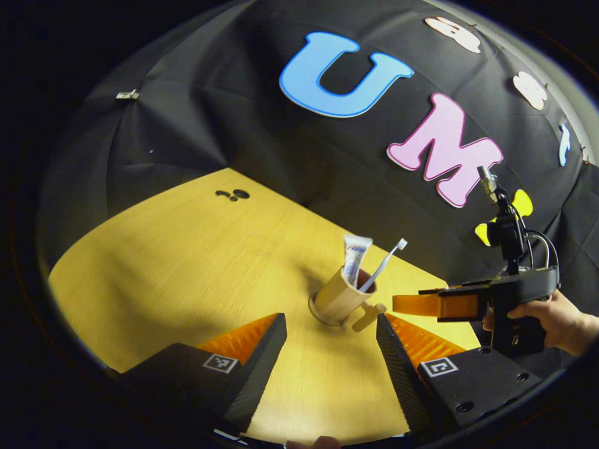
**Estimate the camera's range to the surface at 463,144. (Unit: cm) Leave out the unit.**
40.5

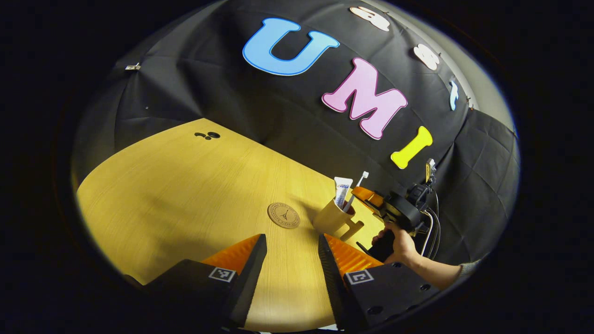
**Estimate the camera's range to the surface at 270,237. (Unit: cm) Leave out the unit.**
26.3

